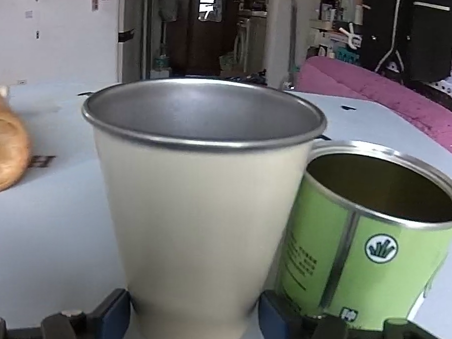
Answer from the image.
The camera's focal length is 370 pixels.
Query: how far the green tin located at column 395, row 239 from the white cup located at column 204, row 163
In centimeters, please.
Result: 6.3 centimeters
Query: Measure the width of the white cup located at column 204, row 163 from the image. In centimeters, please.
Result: 5.6 centimeters
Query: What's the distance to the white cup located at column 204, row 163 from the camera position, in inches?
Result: 3.4 inches
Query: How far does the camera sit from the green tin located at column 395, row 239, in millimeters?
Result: 100 millimeters
